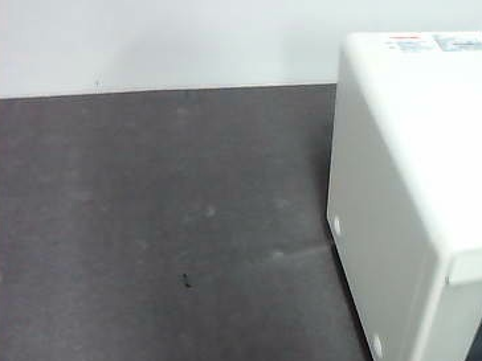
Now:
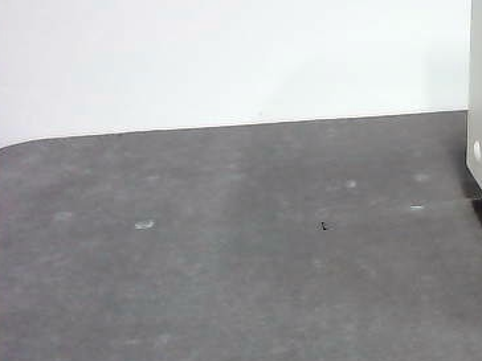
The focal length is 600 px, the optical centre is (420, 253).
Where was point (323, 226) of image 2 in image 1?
[186, 282]
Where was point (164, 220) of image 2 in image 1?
[13, 270]
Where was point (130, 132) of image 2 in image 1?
out of view
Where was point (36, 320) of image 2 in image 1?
out of view
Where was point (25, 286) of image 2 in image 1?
out of view
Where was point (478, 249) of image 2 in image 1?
[335, 314]
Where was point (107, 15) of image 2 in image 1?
out of view
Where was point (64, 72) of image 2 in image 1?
out of view
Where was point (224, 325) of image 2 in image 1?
out of view
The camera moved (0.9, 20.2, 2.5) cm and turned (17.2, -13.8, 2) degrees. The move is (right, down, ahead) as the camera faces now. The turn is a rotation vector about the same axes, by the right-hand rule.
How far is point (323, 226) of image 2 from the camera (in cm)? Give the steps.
In image 1: (186, 282)
Lens distortion: small
Without the rotation = (186, 282) rotated by (-17.2, 13.8, -2) degrees = (337, 470)
Parallax in y = 470 - 226 = 244 px
Pixels from centre = 470 - 253 = 217 px
Depth = (focal length * move down - pixels from centre * move ahead) / parallax = (600 * 20.2 - 217 * 2.5) / 244 = (12120 - 542.5) / 244 = 11577.5 / 244 = 47.4 cm
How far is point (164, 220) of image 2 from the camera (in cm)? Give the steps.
In image 1: (13, 270)
Lens distortion: small
Without the rotation = (13, 270) rotated by (-17.2, 13.8, -2) degrees = (186, 456)
Parallax in y = 456 - 220 = 236 px
Pixels from centre = 456 - 253 = 203 px
Depth = (focal length * move down - pixels from centre * move ahead) / parallax = (600 * 20.2 - 203 * 2.5) / 236 = (12120 - 507.5) / 236 = 11612.5 / 236 = 49.2 cm
